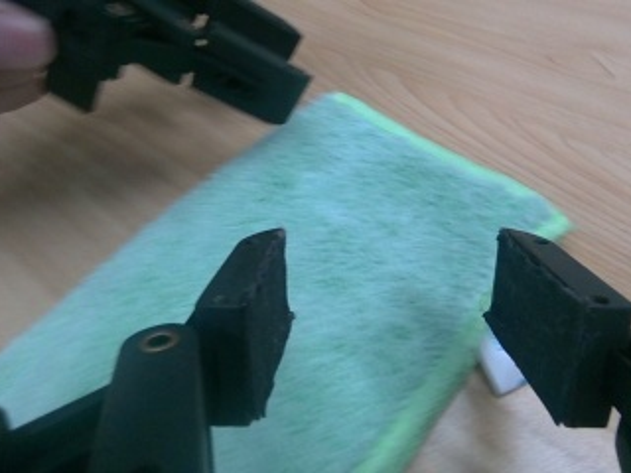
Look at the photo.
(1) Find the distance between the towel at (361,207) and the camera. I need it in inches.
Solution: Looks like 6.7 in.
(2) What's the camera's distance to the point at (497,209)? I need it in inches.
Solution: It's roughly 6.1 in from the lens.
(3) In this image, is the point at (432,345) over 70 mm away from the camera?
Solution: yes
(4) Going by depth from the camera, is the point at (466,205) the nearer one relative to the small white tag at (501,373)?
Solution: no
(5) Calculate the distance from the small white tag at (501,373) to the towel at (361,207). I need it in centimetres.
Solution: Best guess: 7.9 cm.
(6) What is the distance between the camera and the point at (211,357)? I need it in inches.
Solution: Looks like 2.8 in.
